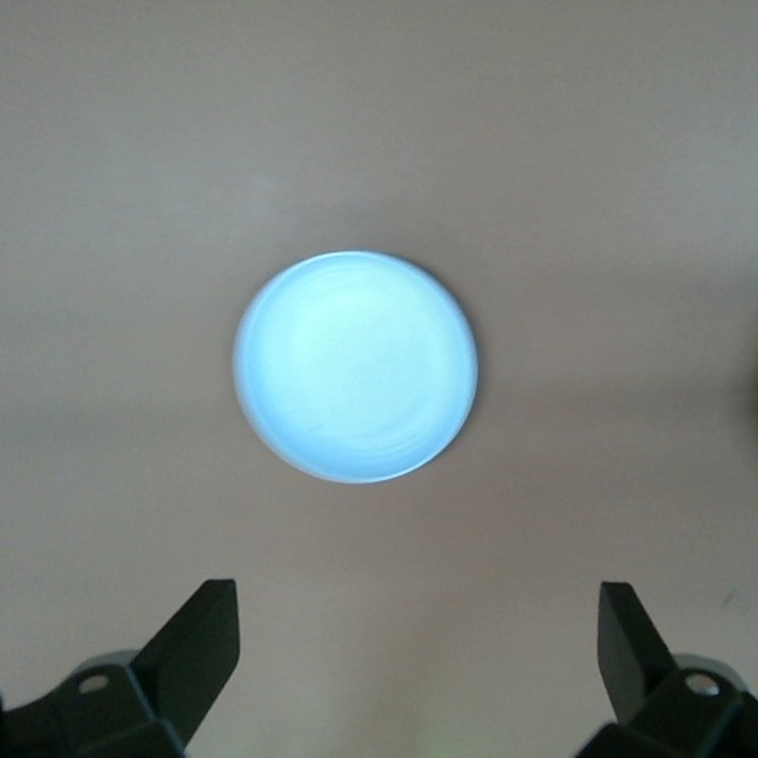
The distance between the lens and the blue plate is 52.8 centimetres.
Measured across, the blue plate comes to 20.3 centimetres.
